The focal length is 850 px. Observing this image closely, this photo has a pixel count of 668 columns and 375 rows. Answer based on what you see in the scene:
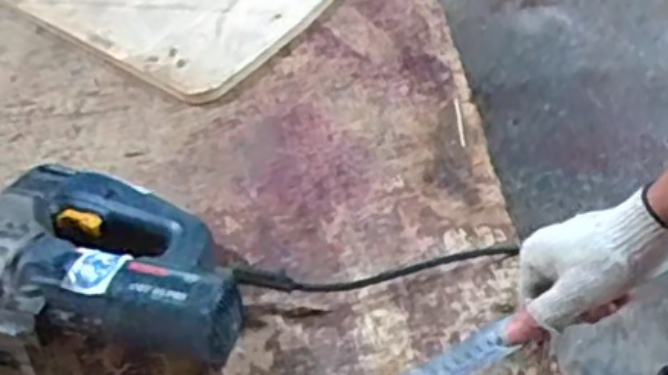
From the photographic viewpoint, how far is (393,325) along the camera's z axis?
67.7cm

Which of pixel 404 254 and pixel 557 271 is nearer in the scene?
pixel 557 271

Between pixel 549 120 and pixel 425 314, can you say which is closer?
pixel 425 314

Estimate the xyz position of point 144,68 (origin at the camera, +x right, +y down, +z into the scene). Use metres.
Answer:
(-0.195, -0.124, 0.896)

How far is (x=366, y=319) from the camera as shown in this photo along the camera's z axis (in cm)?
68.3

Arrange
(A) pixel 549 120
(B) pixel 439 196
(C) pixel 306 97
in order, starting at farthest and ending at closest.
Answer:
(A) pixel 549 120, (C) pixel 306 97, (B) pixel 439 196

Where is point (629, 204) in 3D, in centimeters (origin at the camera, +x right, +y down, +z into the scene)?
(20.7, 1.2, 58.6)

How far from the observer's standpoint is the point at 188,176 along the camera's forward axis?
2.646 ft

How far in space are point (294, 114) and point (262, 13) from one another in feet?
0.477

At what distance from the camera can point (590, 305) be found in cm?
58.4

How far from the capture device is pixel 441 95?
83.8 cm

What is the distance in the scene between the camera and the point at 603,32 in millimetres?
1899

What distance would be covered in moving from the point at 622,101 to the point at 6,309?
4.661 ft

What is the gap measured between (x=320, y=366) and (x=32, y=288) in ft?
0.736

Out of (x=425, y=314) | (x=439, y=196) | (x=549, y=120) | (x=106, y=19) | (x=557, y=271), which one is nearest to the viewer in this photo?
(x=557, y=271)

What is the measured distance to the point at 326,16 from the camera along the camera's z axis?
0.930 m

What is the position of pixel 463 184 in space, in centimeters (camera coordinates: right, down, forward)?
(11.8, -0.3, 76.5)

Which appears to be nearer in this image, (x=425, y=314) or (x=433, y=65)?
(x=425, y=314)

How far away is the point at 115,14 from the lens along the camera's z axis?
95.5 cm

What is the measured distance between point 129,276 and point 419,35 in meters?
0.409

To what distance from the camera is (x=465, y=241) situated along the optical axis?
72.0cm

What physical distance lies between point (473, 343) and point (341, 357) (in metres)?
0.109

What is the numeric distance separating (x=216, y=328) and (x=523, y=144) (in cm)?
117.7
